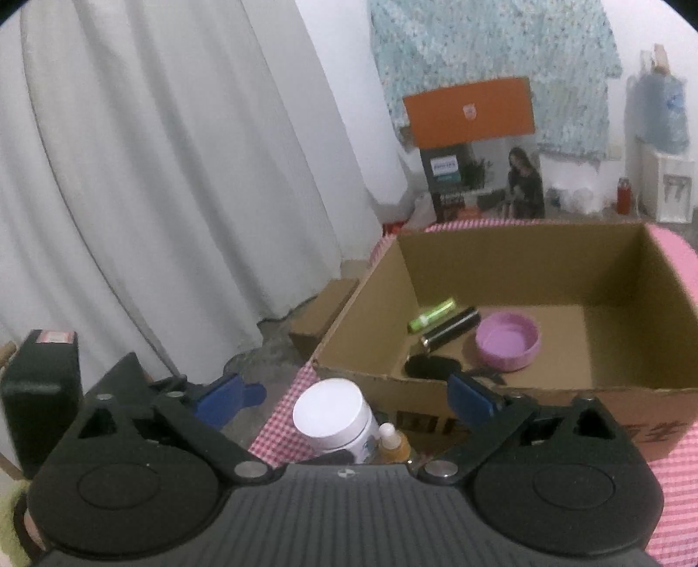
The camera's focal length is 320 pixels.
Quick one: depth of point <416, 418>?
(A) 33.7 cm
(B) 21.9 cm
B
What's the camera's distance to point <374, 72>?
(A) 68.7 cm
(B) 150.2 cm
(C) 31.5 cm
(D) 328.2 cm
B
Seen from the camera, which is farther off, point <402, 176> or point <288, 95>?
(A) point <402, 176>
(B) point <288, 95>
A
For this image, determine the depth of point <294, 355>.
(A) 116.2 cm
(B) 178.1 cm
A
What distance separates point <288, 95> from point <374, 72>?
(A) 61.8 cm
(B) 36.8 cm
A
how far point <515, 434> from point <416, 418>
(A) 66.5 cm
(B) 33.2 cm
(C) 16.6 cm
C
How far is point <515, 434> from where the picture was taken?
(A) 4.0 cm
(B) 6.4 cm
B
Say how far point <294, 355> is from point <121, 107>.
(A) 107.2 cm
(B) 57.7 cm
A
